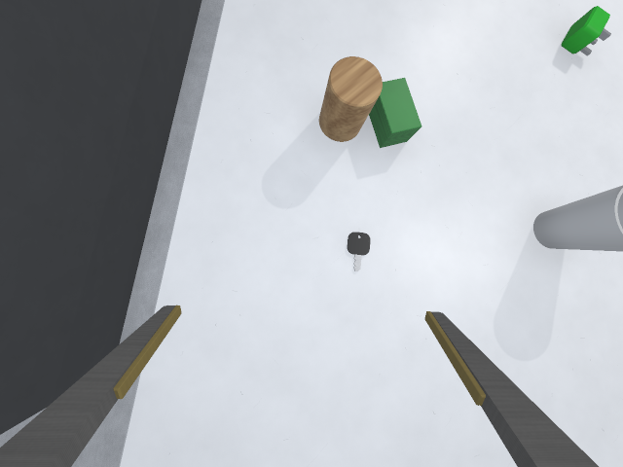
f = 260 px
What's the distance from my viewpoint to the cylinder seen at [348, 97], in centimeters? 24.3 centimeters
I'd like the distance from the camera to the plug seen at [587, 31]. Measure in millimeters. 340 millimeters
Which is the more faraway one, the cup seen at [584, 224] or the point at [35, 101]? the point at [35, 101]
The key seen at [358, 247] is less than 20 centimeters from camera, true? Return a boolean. false
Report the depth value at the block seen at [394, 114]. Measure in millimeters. 286 millimeters
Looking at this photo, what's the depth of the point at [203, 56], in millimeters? 976 millimeters
